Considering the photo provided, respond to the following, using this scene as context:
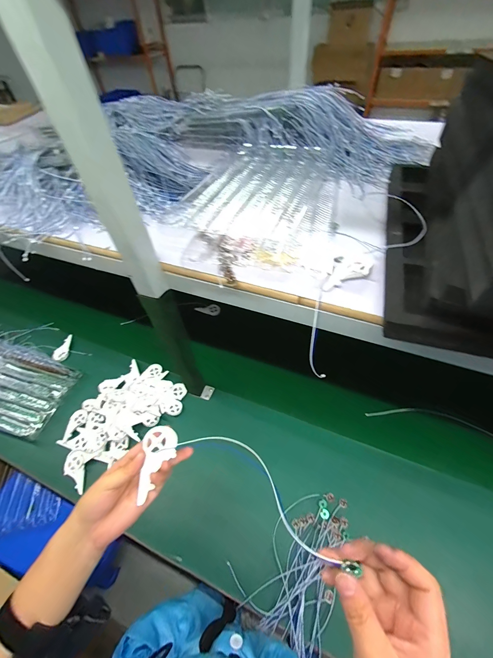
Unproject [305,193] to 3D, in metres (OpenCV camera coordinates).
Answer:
(0.113, -0.261, 0.534)

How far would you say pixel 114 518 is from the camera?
1.142 ft

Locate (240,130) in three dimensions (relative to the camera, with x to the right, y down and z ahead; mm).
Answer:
(-17, -540, 755)

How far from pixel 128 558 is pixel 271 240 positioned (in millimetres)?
1415

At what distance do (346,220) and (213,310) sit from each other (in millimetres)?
600

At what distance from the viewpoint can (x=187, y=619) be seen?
0.461 meters

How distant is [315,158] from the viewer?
630mm

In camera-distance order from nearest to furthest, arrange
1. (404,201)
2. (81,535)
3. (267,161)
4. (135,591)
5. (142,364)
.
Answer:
1. (81,535)
2. (404,201)
3. (267,161)
4. (142,364)
5. (135,591)

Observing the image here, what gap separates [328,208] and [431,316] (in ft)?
1.016

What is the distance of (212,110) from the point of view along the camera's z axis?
798 millimetres

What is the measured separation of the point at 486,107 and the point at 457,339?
304mm

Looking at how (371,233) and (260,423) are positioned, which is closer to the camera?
(371,233)

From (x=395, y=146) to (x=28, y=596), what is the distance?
42.60 inches

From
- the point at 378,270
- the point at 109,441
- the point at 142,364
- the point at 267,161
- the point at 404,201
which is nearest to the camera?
the point at 378,270

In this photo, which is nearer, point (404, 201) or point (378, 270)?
point (378, 270)

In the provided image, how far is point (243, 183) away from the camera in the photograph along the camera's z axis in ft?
1.847

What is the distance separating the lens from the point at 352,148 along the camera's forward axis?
675 millimetres

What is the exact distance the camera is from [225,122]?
771 millimetres

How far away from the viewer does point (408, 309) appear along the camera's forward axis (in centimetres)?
34.4

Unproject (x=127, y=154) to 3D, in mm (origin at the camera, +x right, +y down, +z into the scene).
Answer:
(-250, -364, 579)

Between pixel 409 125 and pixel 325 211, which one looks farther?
pixel 409 125

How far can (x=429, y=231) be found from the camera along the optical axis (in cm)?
43.8

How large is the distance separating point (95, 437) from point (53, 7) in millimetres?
788
